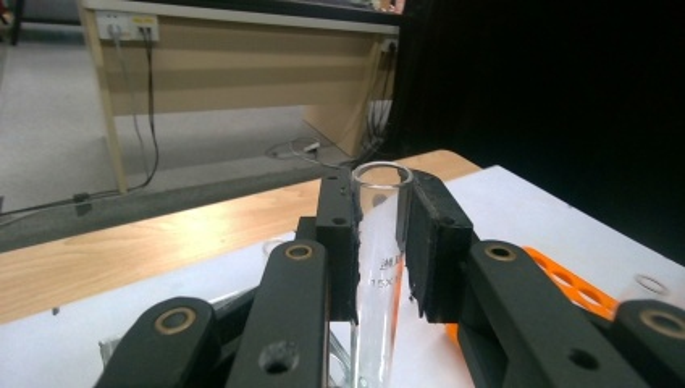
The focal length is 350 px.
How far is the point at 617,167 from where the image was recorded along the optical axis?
3.104ft

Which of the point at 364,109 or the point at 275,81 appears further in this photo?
the point at 364,109

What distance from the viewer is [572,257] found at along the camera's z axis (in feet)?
1.330

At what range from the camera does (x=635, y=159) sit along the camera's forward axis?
35.83 inches

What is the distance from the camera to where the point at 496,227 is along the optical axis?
43.3cm

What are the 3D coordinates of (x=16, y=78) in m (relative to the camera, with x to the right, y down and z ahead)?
(-2.101, -0.747, 2.252)

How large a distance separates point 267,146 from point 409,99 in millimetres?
914

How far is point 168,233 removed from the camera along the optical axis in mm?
359

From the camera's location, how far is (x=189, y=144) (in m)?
1.872

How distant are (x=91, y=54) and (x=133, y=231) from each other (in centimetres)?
114.0

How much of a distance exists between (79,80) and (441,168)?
109.16 inches

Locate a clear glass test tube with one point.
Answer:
(380, 269)

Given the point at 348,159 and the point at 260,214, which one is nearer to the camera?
the point at 260,214

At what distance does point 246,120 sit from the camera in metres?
2.226

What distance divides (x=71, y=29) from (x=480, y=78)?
12.314ft

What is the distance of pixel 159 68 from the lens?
1.256 meters

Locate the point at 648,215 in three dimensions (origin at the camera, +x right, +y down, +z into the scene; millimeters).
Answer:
(796, 57, 902)
